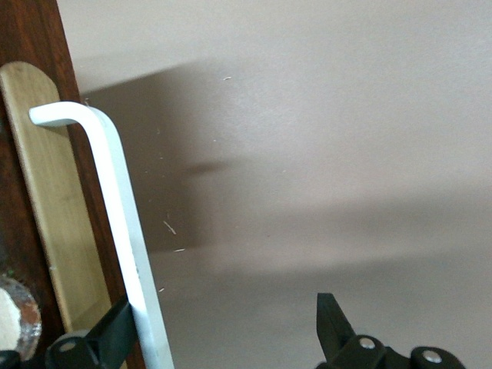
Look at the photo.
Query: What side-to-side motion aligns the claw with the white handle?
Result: Left 0.072 m
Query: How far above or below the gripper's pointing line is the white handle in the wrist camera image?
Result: Up 0.098 m
